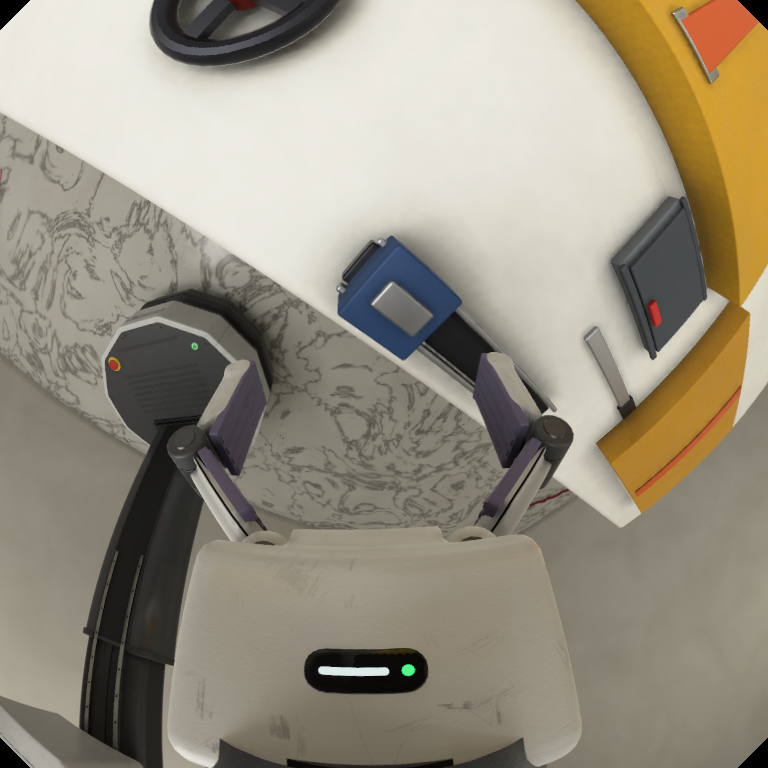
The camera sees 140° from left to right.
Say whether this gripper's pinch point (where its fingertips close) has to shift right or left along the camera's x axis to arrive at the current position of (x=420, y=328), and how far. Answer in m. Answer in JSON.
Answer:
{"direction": "right", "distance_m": 0.027}

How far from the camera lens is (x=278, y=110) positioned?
0.405 ft

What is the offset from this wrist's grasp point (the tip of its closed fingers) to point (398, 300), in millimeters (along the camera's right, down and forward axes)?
(14, -40, 21)

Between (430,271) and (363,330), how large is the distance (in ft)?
0.16

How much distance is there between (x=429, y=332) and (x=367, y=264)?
5.2 cm

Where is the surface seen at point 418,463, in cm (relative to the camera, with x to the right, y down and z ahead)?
(16.4, 37.7, 145.5)

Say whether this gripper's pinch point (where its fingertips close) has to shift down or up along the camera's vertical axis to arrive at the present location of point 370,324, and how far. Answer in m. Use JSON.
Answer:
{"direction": "up", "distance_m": 0.029}

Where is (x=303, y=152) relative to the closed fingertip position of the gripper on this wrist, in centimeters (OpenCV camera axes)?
(-3.9, -13.0, 0.6)

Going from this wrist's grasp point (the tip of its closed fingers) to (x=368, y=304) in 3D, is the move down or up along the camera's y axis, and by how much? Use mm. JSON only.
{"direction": "up", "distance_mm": 39}

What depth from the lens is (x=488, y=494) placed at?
5.681 ft

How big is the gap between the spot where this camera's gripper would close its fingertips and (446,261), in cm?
10.7

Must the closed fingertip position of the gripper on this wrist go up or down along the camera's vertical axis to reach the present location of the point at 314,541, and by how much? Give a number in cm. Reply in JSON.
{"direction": "down", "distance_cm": 3.5}

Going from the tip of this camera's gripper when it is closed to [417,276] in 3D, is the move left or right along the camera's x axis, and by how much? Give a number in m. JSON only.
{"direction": "right", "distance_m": 0.024}

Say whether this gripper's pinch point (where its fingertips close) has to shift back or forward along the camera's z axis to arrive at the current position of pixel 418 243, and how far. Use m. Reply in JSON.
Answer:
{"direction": "forward", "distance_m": 0.048}

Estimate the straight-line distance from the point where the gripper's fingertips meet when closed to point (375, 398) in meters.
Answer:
1.05

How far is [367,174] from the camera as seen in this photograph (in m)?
0.15

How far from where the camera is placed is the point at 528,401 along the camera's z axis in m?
0.10

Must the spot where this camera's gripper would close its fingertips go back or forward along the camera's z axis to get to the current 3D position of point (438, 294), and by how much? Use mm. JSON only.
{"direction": "forward", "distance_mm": 26}

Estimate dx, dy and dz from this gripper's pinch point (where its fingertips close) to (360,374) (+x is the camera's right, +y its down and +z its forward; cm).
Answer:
(-7.6, -3.1, 97.7)
